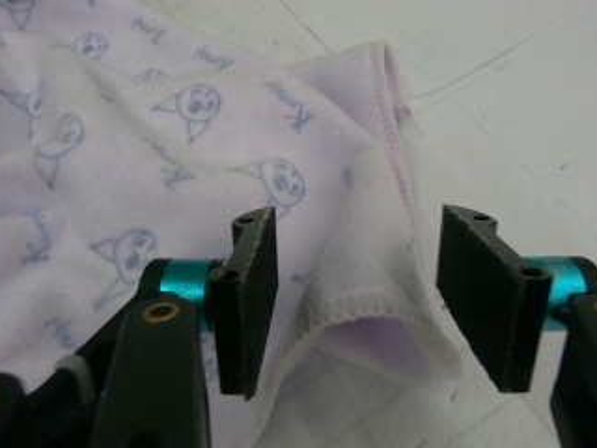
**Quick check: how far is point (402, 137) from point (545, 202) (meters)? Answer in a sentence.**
The vector from point (402, 137) to point (545, 202) has a length of 0.063 m.

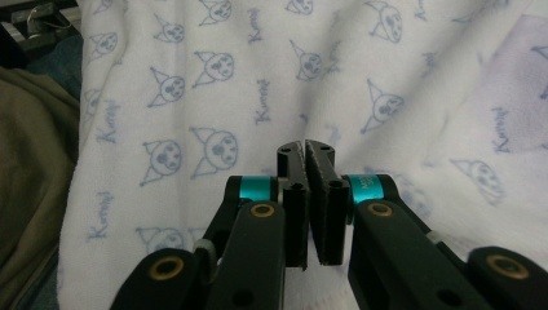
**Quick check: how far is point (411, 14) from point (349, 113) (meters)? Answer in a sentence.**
The vector from point (411, 14) to point (349, 113) has a length of 0.090 m.

